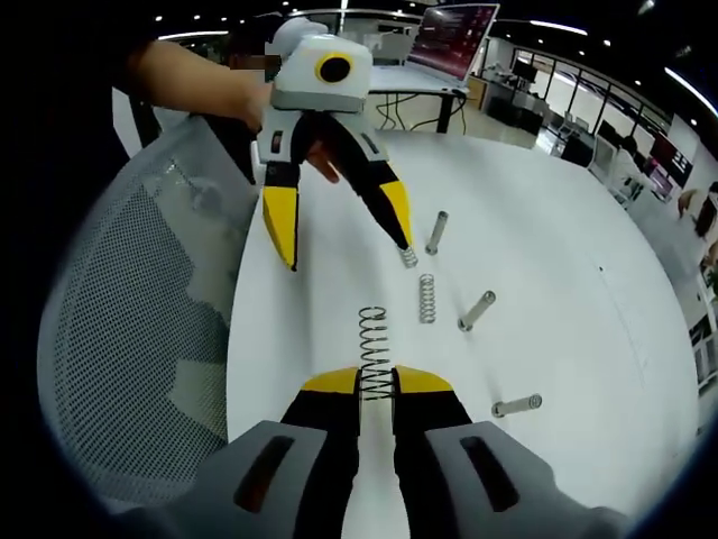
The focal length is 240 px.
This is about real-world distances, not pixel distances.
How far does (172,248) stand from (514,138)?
4.399 metres

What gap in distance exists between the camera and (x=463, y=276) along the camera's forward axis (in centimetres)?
26.3

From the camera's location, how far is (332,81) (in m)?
0.137

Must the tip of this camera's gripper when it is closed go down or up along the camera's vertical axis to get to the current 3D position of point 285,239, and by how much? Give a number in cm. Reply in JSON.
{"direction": "up", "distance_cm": 7.5}

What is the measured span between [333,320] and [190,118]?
0.324 m

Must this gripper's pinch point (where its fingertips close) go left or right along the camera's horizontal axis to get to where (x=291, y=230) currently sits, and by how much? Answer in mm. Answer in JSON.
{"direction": "left", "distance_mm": 47}

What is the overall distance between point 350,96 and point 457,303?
8.80 inches

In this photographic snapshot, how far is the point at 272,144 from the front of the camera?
5.42 inches

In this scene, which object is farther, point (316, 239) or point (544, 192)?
point (544, 192)

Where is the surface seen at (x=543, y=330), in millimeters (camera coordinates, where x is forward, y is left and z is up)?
(219, -207, -80)

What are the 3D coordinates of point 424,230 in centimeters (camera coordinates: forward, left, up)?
(30.7, -7.3, 4.3)

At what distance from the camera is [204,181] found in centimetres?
24.1

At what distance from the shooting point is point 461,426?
0.056 metres

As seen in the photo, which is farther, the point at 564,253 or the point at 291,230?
the point at 564,253

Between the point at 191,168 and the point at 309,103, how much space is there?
189 mm

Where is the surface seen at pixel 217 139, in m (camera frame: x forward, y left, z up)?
(0.264, 0.225, 0.183)

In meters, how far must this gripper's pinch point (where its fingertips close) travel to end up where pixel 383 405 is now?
0.075

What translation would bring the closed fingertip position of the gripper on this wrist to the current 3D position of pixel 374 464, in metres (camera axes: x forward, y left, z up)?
(0.014, 0.000, -0.099)

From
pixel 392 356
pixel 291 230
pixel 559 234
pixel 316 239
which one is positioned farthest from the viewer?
pixel 559 234

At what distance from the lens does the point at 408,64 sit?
1.765 ft

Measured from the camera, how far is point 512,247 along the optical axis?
301 millimetres

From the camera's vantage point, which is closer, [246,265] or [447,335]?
[447,335]

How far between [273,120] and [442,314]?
0.233 meters

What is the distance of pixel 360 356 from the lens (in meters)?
0.198

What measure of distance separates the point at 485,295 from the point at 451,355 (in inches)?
2.63

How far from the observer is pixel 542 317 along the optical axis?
9.05 inches

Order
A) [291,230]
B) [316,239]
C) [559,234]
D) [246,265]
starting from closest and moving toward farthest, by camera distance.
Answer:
[291,230]
[246,265]
[316,239]
[559,234]
